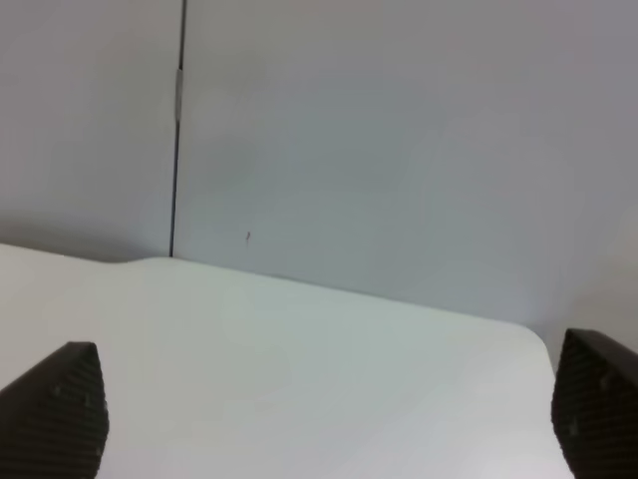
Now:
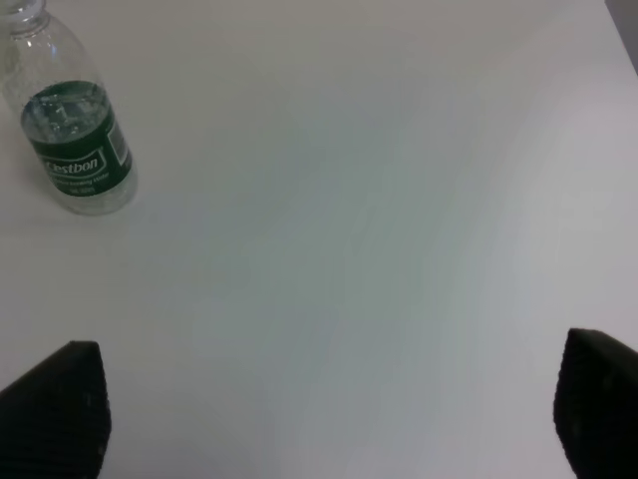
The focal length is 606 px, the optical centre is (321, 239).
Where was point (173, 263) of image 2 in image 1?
out of view
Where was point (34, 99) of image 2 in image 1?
out of view
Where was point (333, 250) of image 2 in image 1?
out of view
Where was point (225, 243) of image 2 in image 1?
out of view
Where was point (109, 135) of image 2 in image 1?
out of view
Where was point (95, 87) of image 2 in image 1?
out of view
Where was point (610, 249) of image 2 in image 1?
out of view
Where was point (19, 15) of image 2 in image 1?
out of view
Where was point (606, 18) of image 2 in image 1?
[546, 370]
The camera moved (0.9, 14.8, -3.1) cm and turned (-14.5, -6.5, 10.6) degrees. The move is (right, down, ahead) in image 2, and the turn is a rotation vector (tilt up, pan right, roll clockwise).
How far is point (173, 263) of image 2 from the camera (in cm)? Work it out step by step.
In image 1: out of view, so can't triangulate
Depth by eye ≈ 40.7 cm
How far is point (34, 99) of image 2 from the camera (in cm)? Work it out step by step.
In image 1: out of view, so can't triangulate
Depth by eye ≈ 33.7 cm
